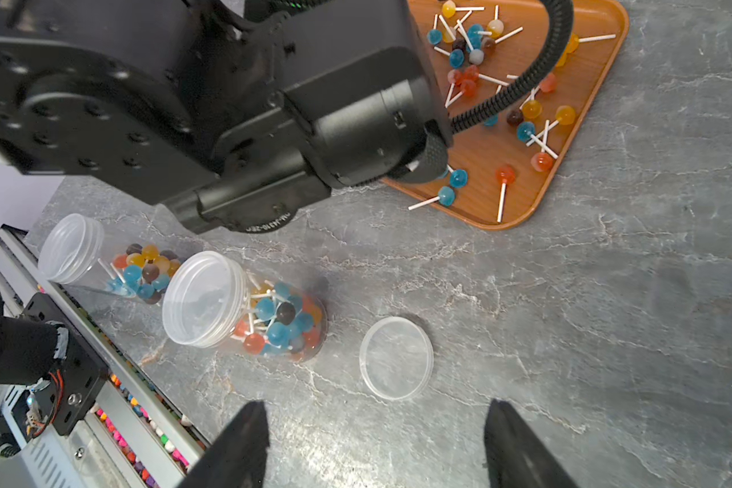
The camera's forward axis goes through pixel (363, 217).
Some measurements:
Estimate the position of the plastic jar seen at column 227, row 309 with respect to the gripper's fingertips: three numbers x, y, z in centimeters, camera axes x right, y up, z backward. (-9.0, -0.7, -13.9)
